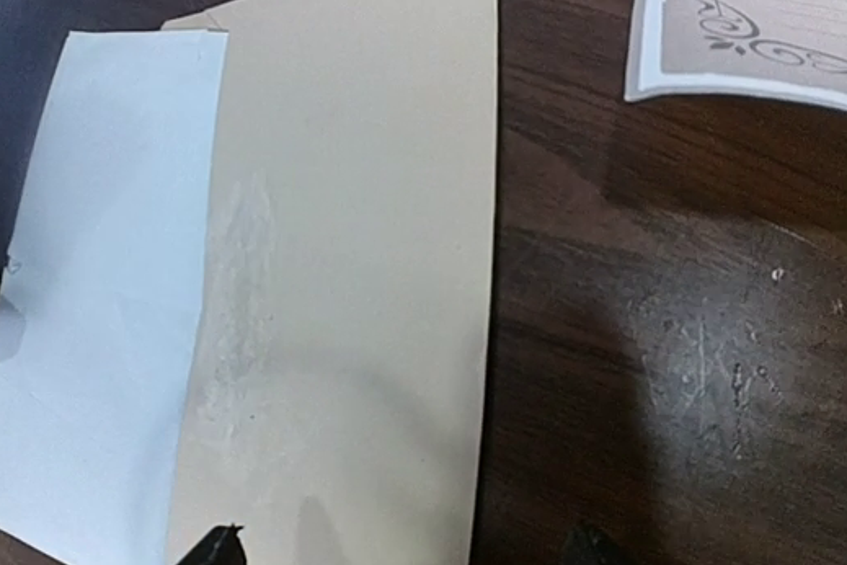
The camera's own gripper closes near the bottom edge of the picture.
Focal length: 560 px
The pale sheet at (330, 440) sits 4.5 cm from the gripper's fingertips.
